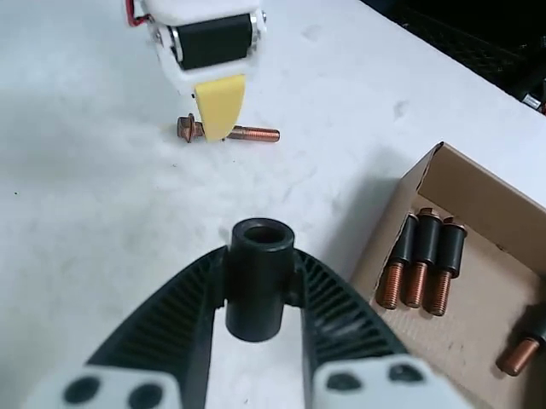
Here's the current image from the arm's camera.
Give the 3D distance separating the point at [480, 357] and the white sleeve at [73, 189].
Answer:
white sleeve not found
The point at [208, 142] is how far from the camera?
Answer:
271 mm
